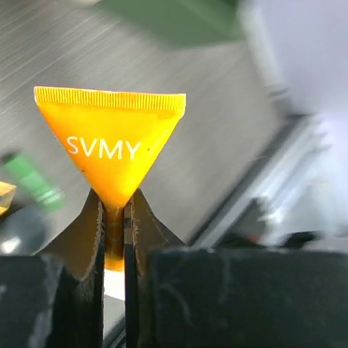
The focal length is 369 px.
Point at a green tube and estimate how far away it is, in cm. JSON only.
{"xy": [33, 182], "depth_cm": 35.8}
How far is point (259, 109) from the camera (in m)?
0.586
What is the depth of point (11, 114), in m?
0.347
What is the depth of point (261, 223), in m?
0.586
